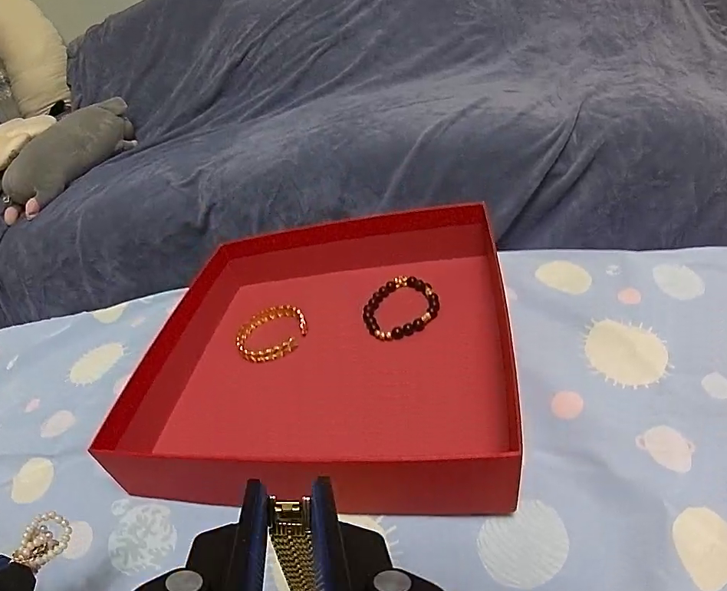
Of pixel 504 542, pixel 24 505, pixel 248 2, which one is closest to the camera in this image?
pixel 504 542

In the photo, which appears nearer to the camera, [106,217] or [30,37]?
[106,217]

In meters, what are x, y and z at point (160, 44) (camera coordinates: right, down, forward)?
(-0.610, -0.850, 1.285)

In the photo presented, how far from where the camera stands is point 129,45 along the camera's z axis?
51.24 inches

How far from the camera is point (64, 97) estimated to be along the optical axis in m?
1.450

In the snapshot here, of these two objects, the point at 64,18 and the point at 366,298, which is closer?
the point at 366,298

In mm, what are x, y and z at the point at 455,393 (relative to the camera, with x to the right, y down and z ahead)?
(58, 59, 284)

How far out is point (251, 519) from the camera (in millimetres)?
93

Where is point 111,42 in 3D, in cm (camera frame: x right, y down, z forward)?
(-81.2, -92.3, 130.4)

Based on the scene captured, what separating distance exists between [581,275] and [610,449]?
173mm

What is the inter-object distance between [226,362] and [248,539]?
0.286m

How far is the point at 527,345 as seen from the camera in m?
0.309

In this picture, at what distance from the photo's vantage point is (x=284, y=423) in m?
0.293

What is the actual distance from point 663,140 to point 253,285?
0.748m

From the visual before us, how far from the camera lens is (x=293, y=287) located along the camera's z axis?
424 mm

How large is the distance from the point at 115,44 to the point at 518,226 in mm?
1422

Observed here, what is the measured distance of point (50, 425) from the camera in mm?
334

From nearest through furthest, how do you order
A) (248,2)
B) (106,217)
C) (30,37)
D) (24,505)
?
1. (24,505)
2. (106,217)
3. (248,2)
4. (30,37)

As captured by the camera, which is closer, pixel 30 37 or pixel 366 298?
pixel 366 298

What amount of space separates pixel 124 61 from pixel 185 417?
1.496m

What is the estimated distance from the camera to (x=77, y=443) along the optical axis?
310mm

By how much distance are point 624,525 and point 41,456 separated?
1.360 feet

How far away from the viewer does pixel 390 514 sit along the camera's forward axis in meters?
0.224
